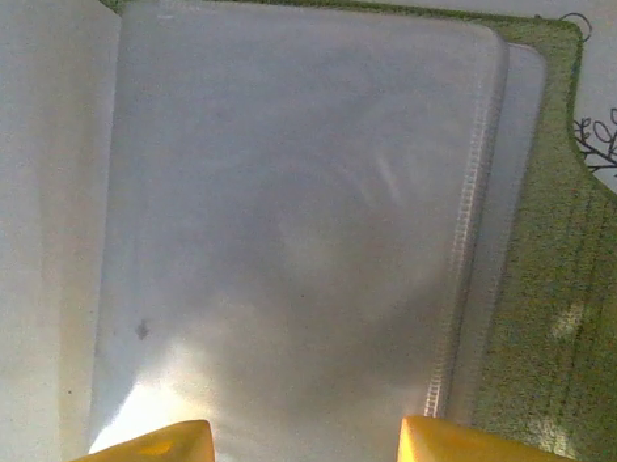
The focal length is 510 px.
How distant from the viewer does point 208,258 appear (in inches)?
3.79

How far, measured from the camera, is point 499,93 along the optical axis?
0.303ft

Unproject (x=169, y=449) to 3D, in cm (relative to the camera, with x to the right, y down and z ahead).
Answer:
(-2.1, 3.4, 7.7)

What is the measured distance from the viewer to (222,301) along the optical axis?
97 millimetres

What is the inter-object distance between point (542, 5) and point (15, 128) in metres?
0.10

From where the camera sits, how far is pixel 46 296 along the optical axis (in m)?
0.10

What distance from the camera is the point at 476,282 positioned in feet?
0.31

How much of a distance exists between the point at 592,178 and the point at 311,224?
5.0 cm

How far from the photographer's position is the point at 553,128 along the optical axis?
90 mm

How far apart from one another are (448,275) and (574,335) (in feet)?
0.08

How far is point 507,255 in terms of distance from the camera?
93 mm

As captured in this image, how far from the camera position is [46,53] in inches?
3.55

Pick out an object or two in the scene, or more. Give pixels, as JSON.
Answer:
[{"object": "top clear sleeve", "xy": [299, 238]}]

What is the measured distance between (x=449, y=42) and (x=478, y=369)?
0.195ft

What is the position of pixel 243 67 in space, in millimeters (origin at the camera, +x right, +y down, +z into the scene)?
(-12, -30, 94)
